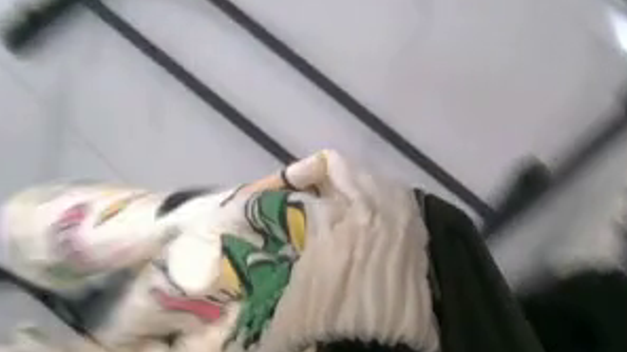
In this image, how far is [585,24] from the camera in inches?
50.51

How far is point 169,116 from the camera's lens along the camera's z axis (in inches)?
41.52

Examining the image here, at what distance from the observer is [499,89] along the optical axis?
1188mm

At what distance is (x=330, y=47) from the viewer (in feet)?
3.80

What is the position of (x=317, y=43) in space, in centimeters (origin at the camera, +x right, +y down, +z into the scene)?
(0.9, -21.7, 115.7)

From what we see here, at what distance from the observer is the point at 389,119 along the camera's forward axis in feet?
3.69

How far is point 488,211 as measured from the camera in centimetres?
107.6

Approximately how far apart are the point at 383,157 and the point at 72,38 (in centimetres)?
50.6

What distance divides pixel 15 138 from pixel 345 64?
514 millimetres

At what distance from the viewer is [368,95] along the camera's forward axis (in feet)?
3.72

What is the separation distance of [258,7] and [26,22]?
0.35m

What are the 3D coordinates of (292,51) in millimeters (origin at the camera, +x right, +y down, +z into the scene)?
(-32, -200, 1137)

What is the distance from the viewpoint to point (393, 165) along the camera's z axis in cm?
108.4

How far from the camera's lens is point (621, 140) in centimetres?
67.2

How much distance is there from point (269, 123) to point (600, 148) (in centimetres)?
53.4

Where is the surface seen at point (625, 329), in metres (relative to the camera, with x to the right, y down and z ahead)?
(0.235, 0.116, 0.493)
